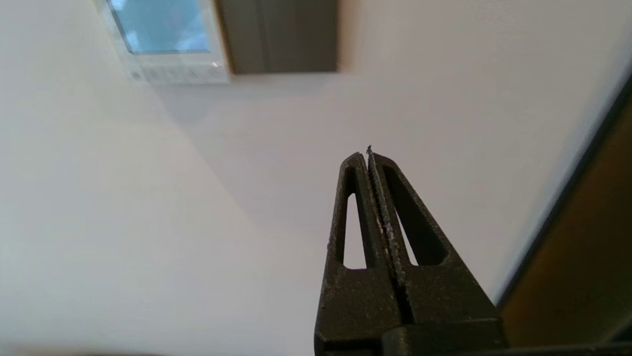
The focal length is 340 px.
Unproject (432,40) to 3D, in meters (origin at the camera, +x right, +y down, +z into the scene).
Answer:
(0.089, -0.105, 0.254)

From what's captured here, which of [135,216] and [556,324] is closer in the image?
[135,216]

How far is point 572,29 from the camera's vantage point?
0.795ft

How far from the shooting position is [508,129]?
0.29 meters

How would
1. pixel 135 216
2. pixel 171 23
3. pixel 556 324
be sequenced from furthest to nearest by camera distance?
pixel 556 324 → pixel 135 216 → pixel 171 23

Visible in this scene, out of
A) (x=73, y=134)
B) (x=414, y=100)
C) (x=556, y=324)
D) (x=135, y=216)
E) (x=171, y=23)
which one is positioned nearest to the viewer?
(x=171, y=23)

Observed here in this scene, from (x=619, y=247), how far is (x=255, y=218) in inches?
16.17

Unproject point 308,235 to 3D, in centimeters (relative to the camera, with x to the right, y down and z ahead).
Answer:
(-0.8, 6.5, 38.2)

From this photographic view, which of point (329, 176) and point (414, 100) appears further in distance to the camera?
point (329, 176)

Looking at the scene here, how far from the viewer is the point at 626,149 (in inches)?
11.64

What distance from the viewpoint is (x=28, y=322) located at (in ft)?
1.70

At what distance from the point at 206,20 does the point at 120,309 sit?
0.44 meters

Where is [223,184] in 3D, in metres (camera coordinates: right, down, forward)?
(-0.096, 0.007, 0.350)

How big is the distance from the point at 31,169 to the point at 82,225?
0.08m

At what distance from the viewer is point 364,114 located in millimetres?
298

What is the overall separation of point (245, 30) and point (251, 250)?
0.25m

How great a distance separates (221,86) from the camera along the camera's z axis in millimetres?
292

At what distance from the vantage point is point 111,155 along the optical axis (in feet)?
1.12

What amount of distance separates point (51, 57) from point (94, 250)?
23.7 cm

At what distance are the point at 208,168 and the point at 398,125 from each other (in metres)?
0.19

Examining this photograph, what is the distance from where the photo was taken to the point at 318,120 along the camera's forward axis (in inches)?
12.02

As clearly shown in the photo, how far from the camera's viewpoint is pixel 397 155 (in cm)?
32.1

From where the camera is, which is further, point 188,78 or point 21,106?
point 21,106
